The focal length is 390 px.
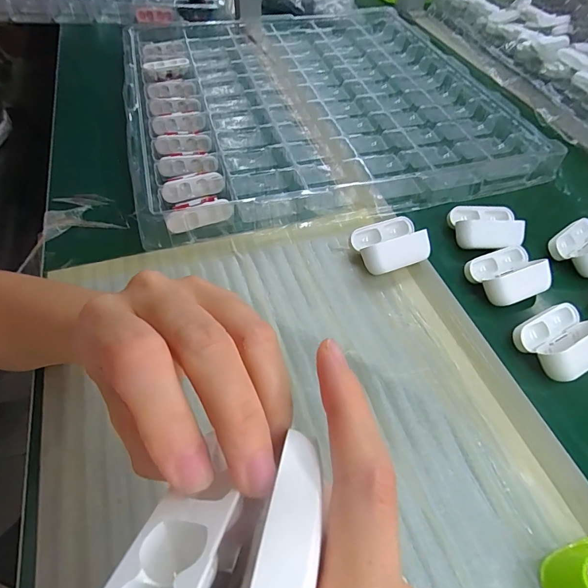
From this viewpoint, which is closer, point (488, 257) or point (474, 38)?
point (488, 257)

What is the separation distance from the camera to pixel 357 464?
10.0 cm

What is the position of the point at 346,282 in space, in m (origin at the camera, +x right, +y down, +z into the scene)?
(0.047, -0.010, 0.351)

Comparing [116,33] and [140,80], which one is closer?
[140,80]

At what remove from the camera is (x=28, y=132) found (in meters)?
1.213

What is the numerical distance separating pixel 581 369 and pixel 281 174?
1.045 ft

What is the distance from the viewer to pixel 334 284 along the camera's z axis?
0.349 meters

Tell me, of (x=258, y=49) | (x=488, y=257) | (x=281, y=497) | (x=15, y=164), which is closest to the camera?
(x=281, y=497)

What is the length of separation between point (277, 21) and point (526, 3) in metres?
0.462

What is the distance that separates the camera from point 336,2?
0.709 meters

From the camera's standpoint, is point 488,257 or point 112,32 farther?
point 112,32

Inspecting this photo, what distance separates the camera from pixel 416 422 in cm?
27.1

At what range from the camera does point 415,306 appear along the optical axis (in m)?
0.340

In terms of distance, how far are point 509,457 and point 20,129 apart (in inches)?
60.14

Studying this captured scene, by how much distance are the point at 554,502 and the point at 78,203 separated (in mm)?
467

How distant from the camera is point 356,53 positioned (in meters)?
0.638

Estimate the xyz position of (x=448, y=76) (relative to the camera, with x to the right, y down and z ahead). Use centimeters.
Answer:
(22.6, -31.6, 56.9)

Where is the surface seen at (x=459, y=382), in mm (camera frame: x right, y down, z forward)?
(124, 66, 293)

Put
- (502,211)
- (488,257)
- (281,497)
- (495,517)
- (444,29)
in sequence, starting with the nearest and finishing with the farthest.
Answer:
(281,497)
(495,517)
(488,257)
(502,211)
(444,29)

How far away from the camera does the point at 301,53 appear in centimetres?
62.5

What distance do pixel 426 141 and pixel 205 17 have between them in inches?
17.39

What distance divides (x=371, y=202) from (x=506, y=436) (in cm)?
24.8

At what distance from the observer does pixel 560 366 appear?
0.294 m
